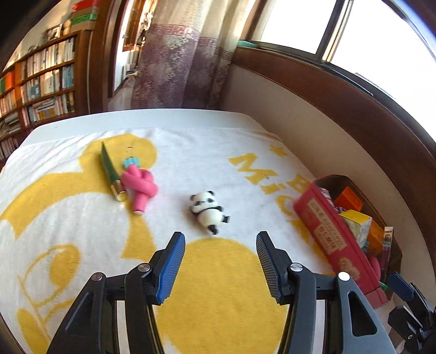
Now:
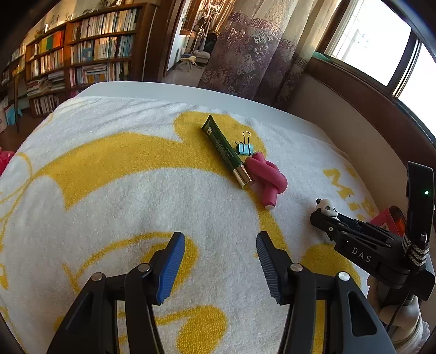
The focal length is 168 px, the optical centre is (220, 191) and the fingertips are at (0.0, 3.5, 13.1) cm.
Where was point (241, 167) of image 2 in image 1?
[117, 182]
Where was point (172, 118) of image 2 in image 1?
[81, 151]
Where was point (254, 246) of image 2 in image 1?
[121, 249]
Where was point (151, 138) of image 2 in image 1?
[62, 174]
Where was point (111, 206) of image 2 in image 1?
[37, 232]
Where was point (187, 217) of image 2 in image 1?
[76, 232]
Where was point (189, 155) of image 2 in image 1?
[85, 181]
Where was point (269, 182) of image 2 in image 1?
[137, 190]
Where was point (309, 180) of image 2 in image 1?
[203, 175]
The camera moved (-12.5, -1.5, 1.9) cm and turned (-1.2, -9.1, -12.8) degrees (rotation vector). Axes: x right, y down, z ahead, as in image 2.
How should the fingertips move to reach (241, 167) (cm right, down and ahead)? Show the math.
In image 1: (117, 182)
Lens distortion: too large to triangulate
Depth by eye ~ 19.1 cm
Right of the camera = (x - centre x) * depth / focal length = (241 - 220) * 19.1 / 168 = 2.4 cm
Down from the camera = (y - centre y) * depth / focal length = (167 - 191) * 19.1 / 168 = -2.7 cm
Offset = (right, down, depth) - fingertips = (2.4, -2.7, 19.1) - (0.0, 3.5, 13.1) = (2.4, -6.2, 6.0) cm
Is that point where the fingertips would close? no
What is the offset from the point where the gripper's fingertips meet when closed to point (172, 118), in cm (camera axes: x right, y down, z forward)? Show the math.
In image 1: (81, 151)
Lens distortion: too large to triangulate
Depth by eye ~ 25.0 cm
Right of the camera ~ -7.9 cm
Down from the camera ~ -12.1 cm
Offset = (right, down, depth) - fingertips = (-7.9, -12.1, 25.0) - (0.0, 3.5, 13.1) = (-7.9, -15.6, 11.9) cm
Is that point where the fingertips would close? no
